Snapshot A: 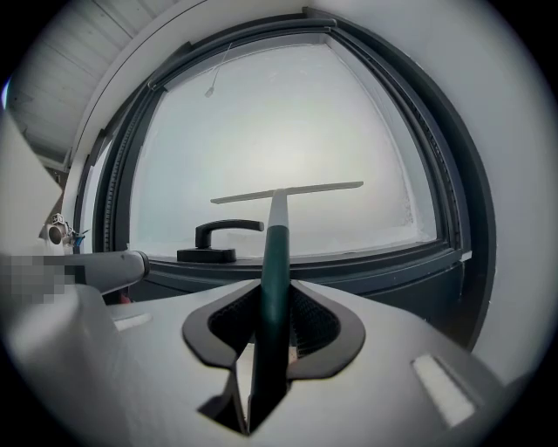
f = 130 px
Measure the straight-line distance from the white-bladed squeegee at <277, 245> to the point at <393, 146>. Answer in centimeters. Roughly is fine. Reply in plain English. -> Somewhere around 30 cm.
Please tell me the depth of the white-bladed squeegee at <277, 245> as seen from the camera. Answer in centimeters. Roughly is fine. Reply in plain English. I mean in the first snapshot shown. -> 11 cm from the camera.
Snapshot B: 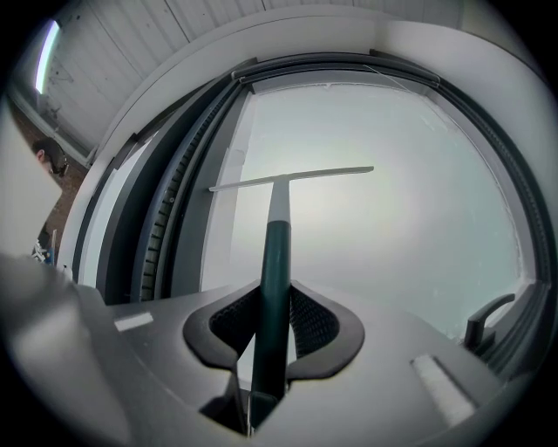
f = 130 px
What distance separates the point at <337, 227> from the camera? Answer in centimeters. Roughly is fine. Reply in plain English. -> I'd say 15 cm.
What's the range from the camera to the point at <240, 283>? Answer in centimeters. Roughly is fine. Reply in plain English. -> 15 cm, roughly.
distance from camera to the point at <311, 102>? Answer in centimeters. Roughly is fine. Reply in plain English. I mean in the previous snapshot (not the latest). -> Maybe 23 cm.
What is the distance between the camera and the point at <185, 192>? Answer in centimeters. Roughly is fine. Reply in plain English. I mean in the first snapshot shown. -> It's 26 cm away.
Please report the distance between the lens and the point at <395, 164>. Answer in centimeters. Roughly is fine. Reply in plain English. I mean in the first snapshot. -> 19 cm or so.
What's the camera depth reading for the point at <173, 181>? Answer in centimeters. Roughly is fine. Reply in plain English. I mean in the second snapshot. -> About 14 cm.
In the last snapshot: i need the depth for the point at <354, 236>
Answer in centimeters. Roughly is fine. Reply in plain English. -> I'd say 15 cm.
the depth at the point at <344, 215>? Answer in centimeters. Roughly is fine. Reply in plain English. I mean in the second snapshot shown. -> The point at <344, 215> sits about 16 cm away.
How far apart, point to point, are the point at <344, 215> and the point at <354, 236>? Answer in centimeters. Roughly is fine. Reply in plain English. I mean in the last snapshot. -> Looks like 3 cm.
